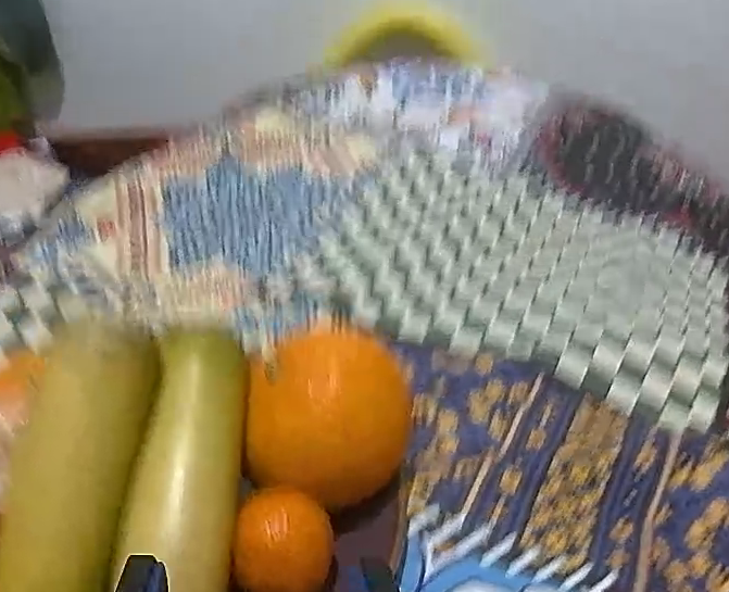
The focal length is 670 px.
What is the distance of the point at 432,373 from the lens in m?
0.321

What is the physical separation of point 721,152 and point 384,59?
743 mm

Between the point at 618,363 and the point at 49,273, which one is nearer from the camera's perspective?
the point at 618,363

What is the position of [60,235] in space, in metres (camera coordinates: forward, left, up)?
(0.423, 0.202, 0.047)

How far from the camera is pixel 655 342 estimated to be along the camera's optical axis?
13.23 inches

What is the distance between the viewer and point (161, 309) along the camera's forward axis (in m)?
0.376

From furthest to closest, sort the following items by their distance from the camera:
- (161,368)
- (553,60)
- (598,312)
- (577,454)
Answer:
1. (553,60)
2. (598,312)
3. (577,454)
4. (161,368)

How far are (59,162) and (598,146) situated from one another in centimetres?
79.2

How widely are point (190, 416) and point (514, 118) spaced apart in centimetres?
43.9

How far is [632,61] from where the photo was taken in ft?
4.089

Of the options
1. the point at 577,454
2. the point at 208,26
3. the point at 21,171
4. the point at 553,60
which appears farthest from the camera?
the point at 208,26

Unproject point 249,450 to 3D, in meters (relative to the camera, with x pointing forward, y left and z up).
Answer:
(0.220, 0.038, -0.052)

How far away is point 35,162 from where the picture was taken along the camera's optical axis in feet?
3.075

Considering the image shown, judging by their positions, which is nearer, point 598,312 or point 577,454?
point 577,454

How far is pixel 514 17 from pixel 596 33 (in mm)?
168

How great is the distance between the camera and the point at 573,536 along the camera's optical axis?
0.755ft

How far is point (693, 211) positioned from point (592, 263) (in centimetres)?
14.5

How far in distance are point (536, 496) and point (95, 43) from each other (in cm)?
160.5

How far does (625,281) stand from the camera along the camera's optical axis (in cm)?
39.0

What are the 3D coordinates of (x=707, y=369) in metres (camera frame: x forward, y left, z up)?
(0.325, -0.184, -0.031)

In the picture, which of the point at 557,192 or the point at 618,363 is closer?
the point at 618,363

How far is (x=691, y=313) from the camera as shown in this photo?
1.219 ft

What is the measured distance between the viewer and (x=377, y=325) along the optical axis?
360 mm
